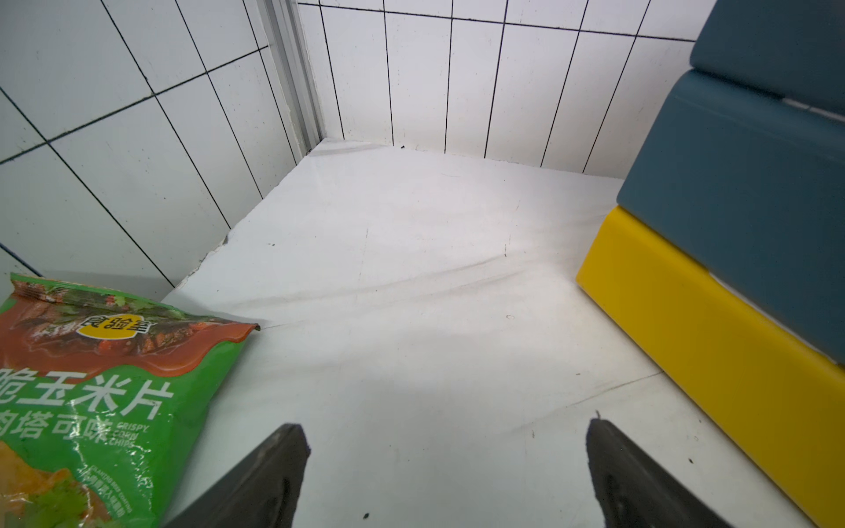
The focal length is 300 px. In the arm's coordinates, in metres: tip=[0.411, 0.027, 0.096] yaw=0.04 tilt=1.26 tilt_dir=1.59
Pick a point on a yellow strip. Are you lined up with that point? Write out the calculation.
Yellow strip: at (770, 389)
Where the gripper would land if it went straight down: (424, 488)
Error right in the image ≈ 0.175 m
Error up in the image ≈ 0.032 m
Image right, in the arm's axes = (cos(yaw), sin(yaw)) = (cos(0.04), sin(0.04)) = (0.999, 0.040)
Image up, in the arm's axes = (-sin(yaw), cos(yaw)) = (-0.040, 0.999)
Move = error right · image right + error up · image up = 0.175 · (0.999, 0.040) + 0.032 · (-0.040, 0.999) = (0.174, 0.039) m
New position = tip + move = (0.411, 0.027) + (0.174, 0.039) = (0.585, 0.066) m
Distance to move = √(0.174² + 0.039²) = 0.178 m
Lined up (within 0.02 m)? 0.178 ≥ 0.02, so no
